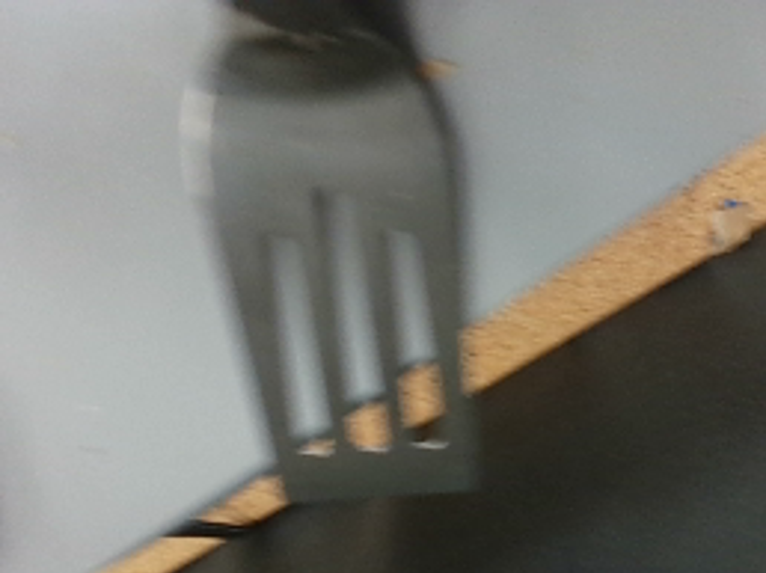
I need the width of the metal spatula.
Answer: 0.040 metres
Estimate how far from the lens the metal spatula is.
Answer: 0.146 metres
